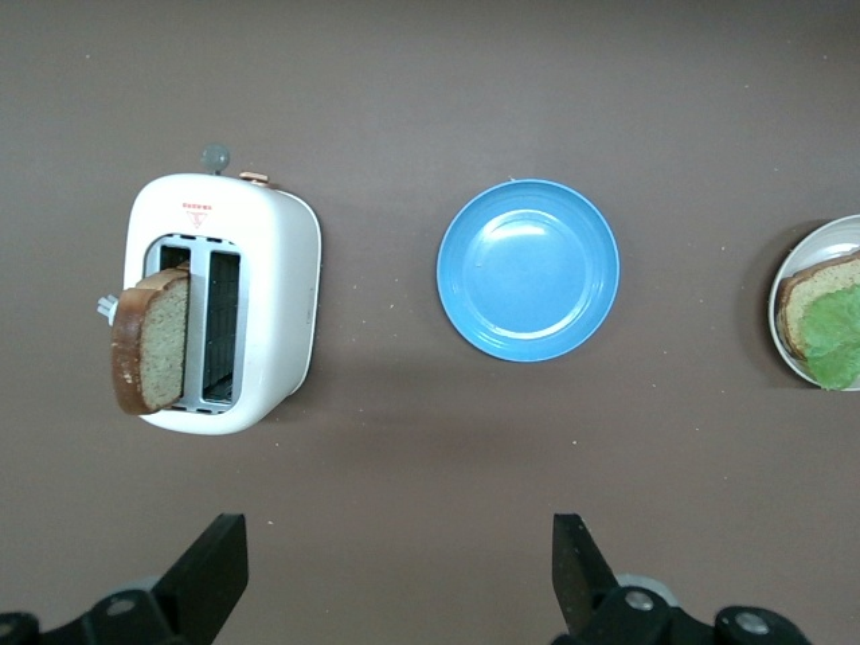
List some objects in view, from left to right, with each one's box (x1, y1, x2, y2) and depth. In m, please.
bread slice: [112, 265, 189, 415]; 0.376 m
white toaster: [124, 173, 321, 435]; 0.426 m
blue plate: [437, 179, 619, 361]; 0.583 m
white plate: [769, 215, 860, 391]; 0.575 m
bread slice: [777, 250, 860, 360]; 0.569 m
green lettuce leaf: [800, 285, 860, 390]; 0.560 m

